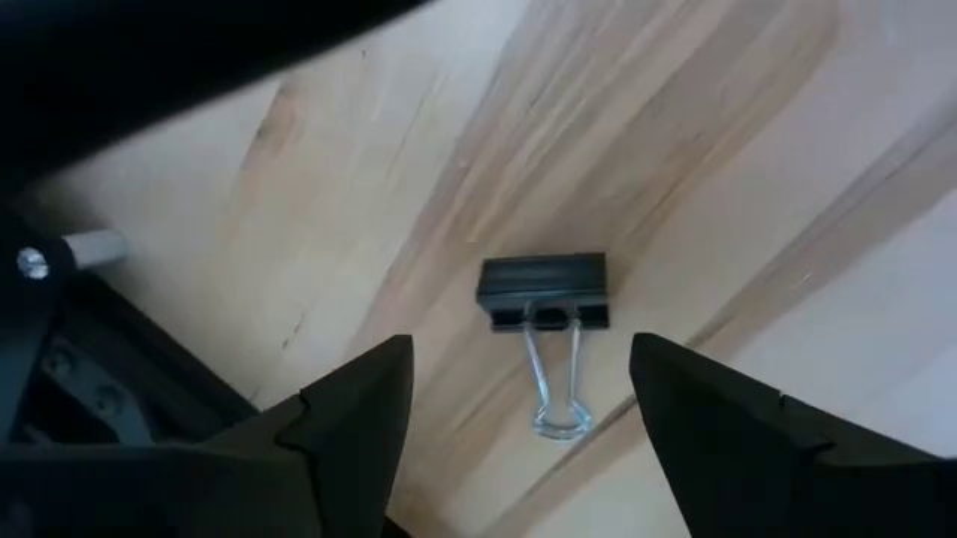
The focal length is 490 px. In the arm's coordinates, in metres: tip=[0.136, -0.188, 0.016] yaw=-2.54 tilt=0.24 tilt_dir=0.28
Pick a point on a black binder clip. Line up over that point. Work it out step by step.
Black binder clip: pixel (543, 292)
Going straight down, the gripper lands at: (539, 320)
Offset right in the image ≈ 0.001 m
Offset up in the image ≈ 0.009 m
Image right, in the arm's axes = (cos(yaw), sin(yaw)) = (cos(-2.54), sin(-2.54)) = (-0.824, -0.566)
Image up, in the arm's axes = (-sin(yaw), cos(yaw)) = (0.566, -0.824)
Move = offset right * image right + offset up * image up = 0.001 * (-0.824, -0.566) + 0.009 * (0.566, -0.824) = (0.004, -0.008) m
New position = tip + move = (0.136, -0.188) + (0.004, -0.008) = (0.140, -0.196) m
Distance to move = sqrt(0.004^2 + (-0.008)^2) = 0.009 m
Lined up before the move (within 0.02 m)? 0.009 < 0.02, so yes
